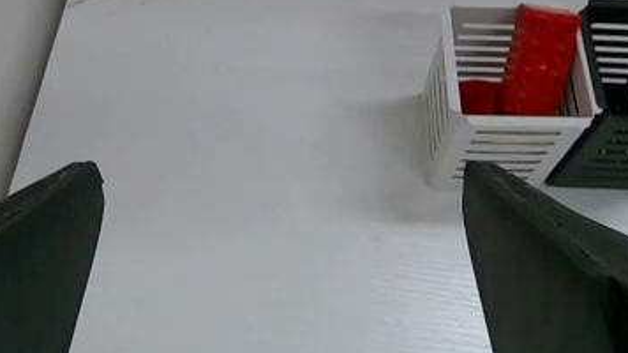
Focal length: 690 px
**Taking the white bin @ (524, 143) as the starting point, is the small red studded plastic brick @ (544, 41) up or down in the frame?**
Up.

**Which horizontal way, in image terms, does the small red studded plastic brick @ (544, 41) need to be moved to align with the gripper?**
Left.

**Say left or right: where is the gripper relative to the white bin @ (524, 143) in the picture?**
Left.

